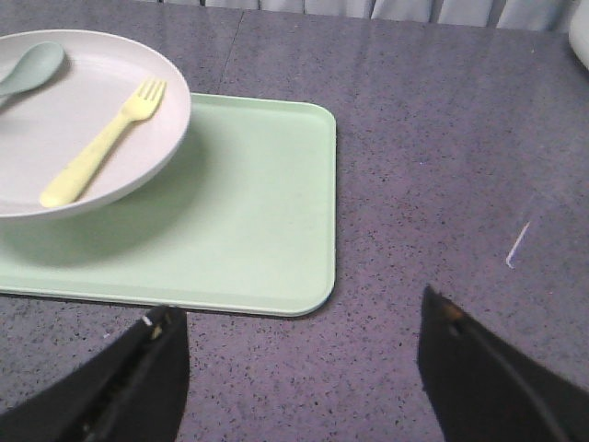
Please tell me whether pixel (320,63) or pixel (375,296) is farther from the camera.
Pixel (320,63) is the farther one.
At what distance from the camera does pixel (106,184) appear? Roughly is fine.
Approximately 38 centimetres.
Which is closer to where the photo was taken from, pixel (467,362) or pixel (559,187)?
I'd say pixel (467,362).
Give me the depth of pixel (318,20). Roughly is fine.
It's roughly 67 centimetres from the lens.
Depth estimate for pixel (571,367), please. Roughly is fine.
Approximately 32 centimetres.
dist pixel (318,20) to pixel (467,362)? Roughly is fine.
Estimated: 66 centimetres.
